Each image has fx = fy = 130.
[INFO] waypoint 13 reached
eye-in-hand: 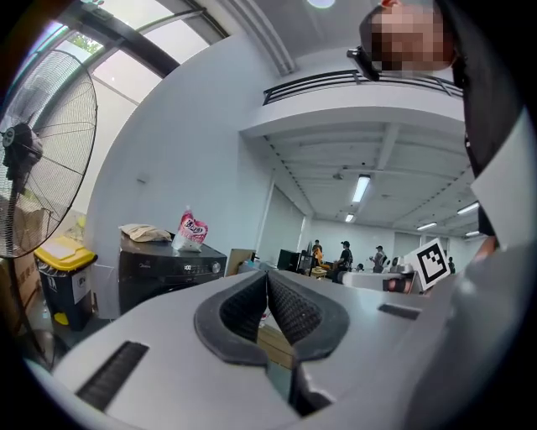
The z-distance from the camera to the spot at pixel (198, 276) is 2 feet.
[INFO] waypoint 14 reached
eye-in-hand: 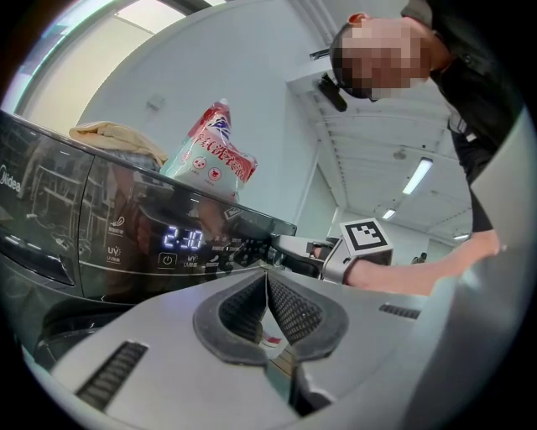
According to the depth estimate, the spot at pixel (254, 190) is 4 feet from the camera.
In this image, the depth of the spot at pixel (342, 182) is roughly 11 feet.
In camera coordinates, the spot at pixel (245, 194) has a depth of 4 feet.
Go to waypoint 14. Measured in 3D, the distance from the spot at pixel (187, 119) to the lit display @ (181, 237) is 3 feet.
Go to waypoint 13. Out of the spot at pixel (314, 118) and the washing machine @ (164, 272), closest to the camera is the washing machine @ (164, 272).
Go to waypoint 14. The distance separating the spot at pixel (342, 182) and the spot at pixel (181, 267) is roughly 14 feet.
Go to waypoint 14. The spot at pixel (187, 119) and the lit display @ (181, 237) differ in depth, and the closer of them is the lit display @ (181, 237).
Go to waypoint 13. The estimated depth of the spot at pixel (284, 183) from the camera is 10 feet.
